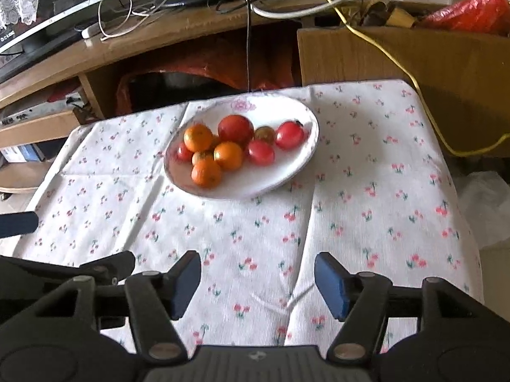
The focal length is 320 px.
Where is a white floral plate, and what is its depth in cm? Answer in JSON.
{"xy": [266, 109], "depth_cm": 39.8}
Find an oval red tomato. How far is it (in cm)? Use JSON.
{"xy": [261, 154], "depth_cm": 33.9}
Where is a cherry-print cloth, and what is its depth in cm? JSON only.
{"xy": [374, 200], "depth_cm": 29.4}
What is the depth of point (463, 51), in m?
0.357
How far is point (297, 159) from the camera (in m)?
0.337
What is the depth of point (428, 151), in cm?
31.5
